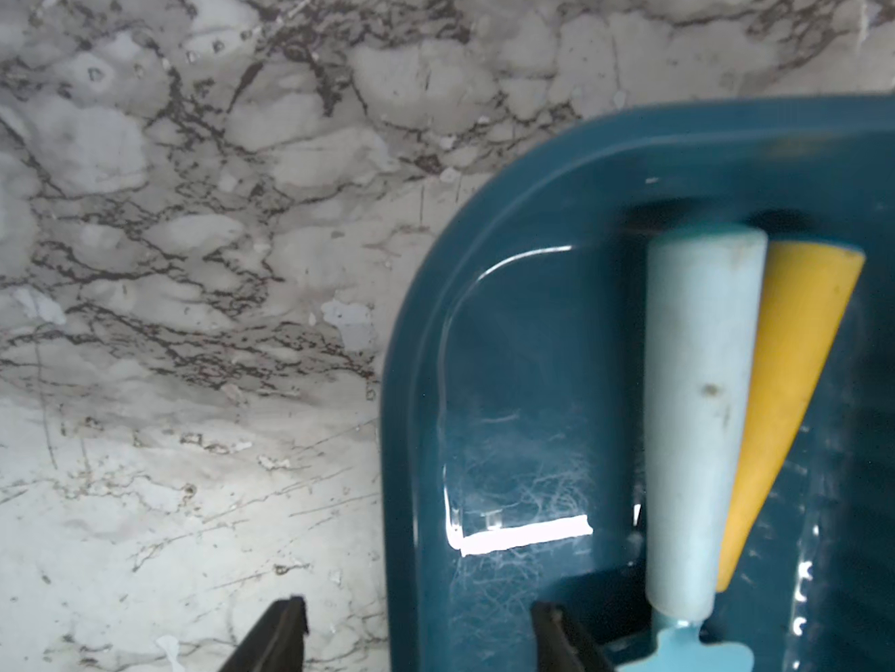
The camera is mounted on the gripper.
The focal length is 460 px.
the yellow handle near x=812, y=271 lateral position vs fingertips (cm; positive means right): 10
the yellow handle near x=812, y=271 along-axis offset from the gripper tips (cm): 6
Fingers up or down in cam image for the yellow handle near x=812, y=271: up
